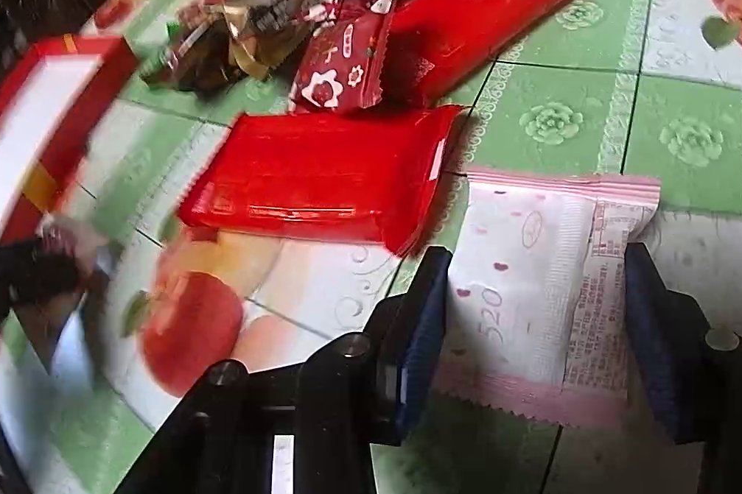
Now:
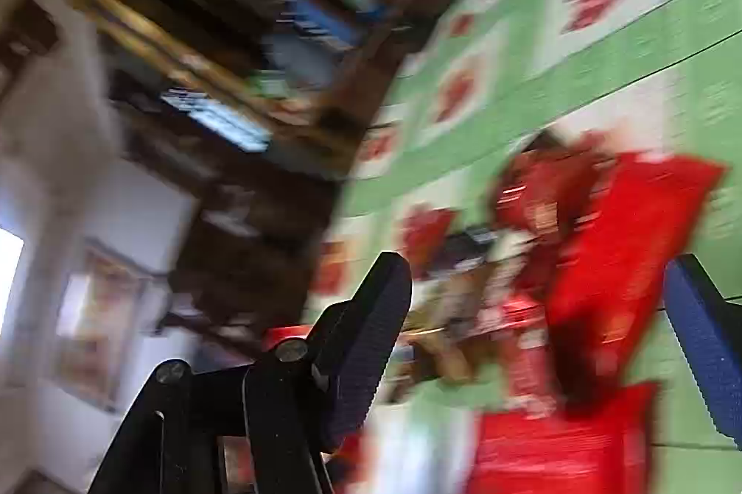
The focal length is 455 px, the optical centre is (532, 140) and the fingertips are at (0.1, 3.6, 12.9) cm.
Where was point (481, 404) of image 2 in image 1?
[245, 115]
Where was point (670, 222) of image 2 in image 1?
[529, 0]
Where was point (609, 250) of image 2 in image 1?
out of view
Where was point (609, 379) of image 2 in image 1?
[426, 92]
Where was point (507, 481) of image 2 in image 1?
[252, 181]
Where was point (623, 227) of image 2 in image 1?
out of view
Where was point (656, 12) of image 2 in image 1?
out of view
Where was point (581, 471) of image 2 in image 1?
[364, 170]
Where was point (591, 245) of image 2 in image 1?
out of view
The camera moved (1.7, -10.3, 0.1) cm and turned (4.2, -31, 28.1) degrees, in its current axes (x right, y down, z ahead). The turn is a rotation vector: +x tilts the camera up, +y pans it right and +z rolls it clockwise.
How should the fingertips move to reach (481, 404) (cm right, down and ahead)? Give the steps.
Same point in image 1: (245, 115)
Lens distortion: too large to triangulate
Depth ≈ 22.3 cm
Right of the camera ≈ -2.9 cm
Down from the camera ≈ 14.8 cm
Offset = (right, down, depth) − fingertips = (-2.9, 14.8, 22.3) − (0.1, 3.6, 12.9) = (-3.0, 11.2, 9.4) cm
Would closing now pinch that exact spot? no
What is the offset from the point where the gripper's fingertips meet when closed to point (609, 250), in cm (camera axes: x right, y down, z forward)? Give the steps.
Same point in image 1: out of view, so can't triangulate
Depth ≈ 19.4 cm
Right of the camera ≈ 3.4 cm
Down from the camera ≈ 4.8 cm
Offset = (right, down, depth) − fingertips = (3.4, 4.8, 19.4) − (0.1, 3.6, 12.9) = (3.3, 1.2, 6.5) cm
Would closing now pinch that exact spot? no
